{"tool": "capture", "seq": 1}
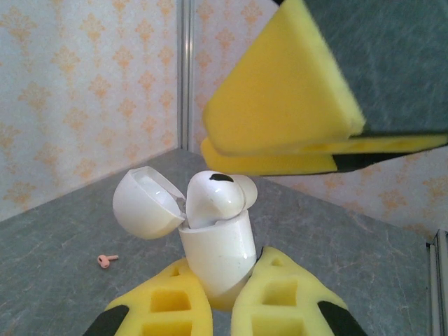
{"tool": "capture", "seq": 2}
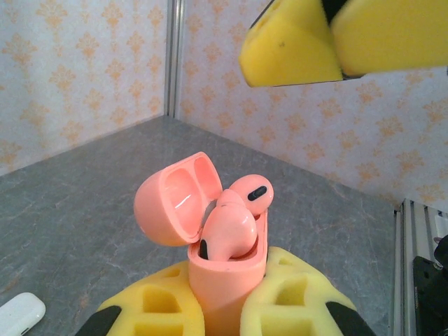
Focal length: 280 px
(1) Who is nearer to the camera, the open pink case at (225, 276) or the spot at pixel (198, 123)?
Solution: the open pink case at (225, 276)
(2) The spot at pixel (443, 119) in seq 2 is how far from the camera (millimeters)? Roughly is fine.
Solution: approx. 577 millimeters
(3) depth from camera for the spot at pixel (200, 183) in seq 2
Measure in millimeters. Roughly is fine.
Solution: approx. 108 millimeters
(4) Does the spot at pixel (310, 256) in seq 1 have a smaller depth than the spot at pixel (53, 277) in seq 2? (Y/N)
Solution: N
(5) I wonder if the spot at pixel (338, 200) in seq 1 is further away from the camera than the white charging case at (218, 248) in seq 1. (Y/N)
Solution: Y
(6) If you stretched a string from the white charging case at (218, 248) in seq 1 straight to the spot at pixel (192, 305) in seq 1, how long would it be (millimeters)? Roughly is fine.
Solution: approx. 15 millimeters
